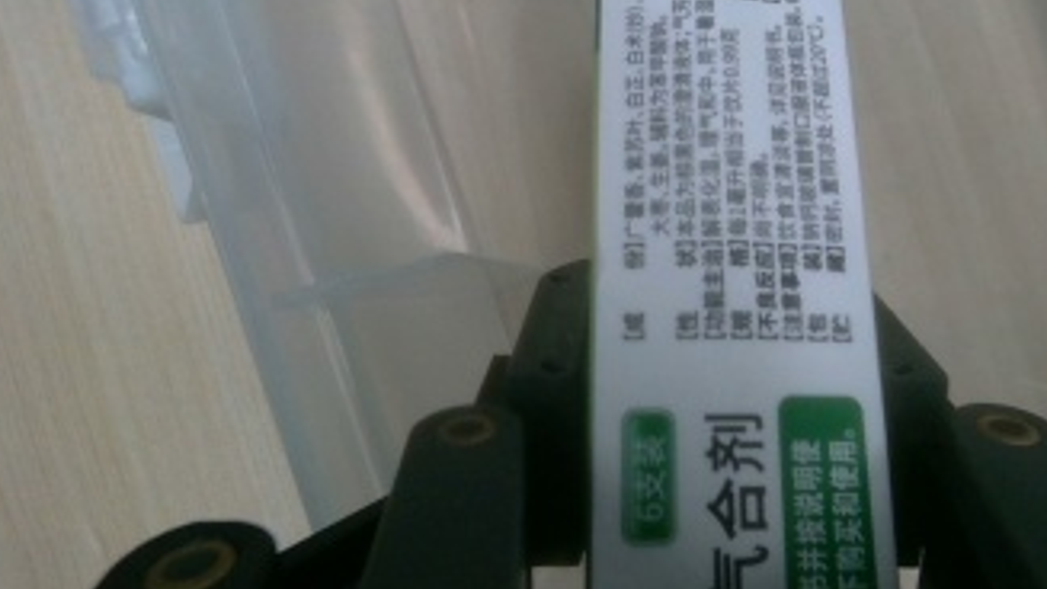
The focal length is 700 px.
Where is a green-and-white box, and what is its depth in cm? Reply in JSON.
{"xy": [741, 475], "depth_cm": 6.8}
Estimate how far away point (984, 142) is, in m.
0.18
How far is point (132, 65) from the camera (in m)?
0.19
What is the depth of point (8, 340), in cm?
19.0
